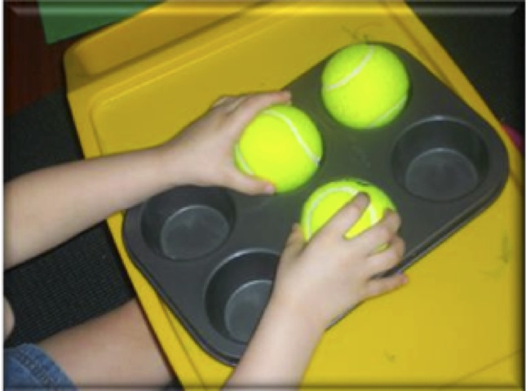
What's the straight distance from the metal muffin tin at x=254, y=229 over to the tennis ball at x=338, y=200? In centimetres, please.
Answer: About 7.0 cm
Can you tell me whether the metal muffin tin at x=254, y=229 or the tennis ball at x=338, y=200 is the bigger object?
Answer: The metal muffin tin
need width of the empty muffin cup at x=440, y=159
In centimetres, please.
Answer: About 7.5 cm
